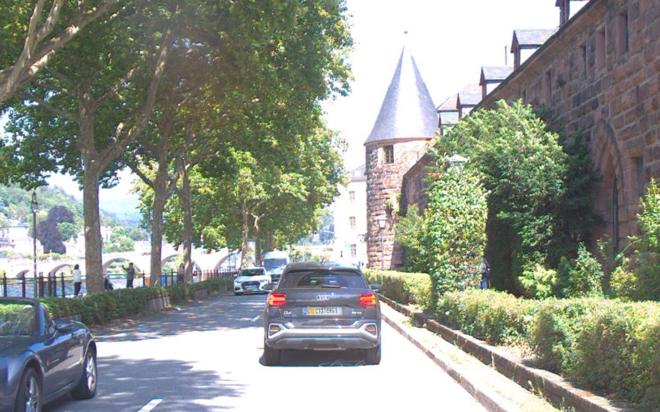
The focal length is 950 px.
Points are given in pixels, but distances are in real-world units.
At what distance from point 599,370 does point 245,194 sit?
7060cm

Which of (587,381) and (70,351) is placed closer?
(587,381)

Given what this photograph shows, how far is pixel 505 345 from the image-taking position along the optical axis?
12.9m

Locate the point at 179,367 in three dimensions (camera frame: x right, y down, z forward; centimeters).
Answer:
(-218, 225, 1380)

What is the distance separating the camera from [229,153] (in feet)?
213

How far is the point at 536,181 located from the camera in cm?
2856

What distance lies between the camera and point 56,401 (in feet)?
31.0

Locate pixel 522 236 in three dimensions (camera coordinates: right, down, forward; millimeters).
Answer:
(6060, 908, 29695)

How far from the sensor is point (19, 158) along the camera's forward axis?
45.7 meters

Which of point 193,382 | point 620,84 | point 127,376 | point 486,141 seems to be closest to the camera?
point 193,382

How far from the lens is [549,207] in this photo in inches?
1181

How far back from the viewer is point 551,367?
33.8 ft

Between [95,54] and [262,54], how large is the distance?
9.69 meters

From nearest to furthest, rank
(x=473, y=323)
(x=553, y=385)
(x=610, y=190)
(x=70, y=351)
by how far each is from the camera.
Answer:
(x=553, y=385)
(x=70, y=351)
(x=473, y=323)
(x=610, y=190)

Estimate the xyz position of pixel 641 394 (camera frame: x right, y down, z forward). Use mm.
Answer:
(2628, 1518, 7869)

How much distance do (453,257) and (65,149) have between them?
3276 cm

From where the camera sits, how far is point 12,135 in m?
46.7

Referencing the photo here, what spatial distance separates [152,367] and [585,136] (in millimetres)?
20163

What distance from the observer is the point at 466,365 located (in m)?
12.4

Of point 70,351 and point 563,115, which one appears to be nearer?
point 70,351

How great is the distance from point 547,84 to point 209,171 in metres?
34.6

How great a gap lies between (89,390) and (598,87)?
70.9ft
